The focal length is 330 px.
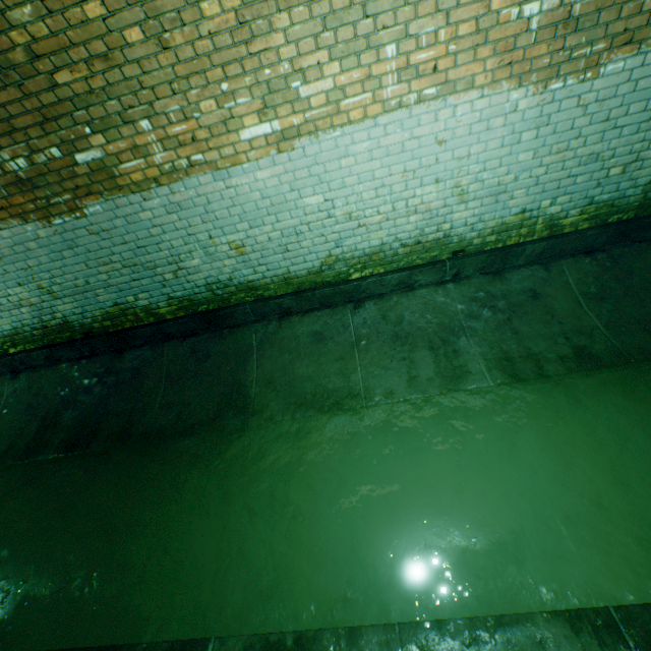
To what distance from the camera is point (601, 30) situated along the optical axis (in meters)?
2.60

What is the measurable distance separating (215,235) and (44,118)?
166 cm

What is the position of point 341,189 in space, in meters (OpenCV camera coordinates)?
(0.16, -1.40, 3.36)

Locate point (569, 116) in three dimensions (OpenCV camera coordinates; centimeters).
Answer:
(224, -192, 299)

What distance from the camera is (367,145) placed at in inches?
122

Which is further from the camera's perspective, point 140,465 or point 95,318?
point 95,318

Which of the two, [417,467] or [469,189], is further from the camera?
[469,189]

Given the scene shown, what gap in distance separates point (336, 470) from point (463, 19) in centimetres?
387

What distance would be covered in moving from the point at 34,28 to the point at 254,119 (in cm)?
161

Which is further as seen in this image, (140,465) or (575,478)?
(140,465)

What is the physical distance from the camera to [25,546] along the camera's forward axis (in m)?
3.18

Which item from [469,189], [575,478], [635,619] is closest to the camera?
[635,619]

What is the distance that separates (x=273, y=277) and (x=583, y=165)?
3.48 meters

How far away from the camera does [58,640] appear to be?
254cm

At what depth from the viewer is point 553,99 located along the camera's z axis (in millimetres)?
2900

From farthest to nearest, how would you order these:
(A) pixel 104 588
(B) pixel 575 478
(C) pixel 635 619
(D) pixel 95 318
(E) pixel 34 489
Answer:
(D) pixel 95 318 → (E) pixel 34 489 → (A) pixel 104 588 → (B) pixel 575 478 → (C) pixel 635 619

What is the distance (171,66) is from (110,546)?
13.8 ft

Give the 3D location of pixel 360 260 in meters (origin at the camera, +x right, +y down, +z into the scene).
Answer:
(0.42, -0.78, 3.91)

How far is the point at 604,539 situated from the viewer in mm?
2227

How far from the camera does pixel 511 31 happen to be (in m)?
2.58

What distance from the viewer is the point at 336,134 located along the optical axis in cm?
303

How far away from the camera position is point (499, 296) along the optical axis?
3.76 m

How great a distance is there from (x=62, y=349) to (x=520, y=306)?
235 inches
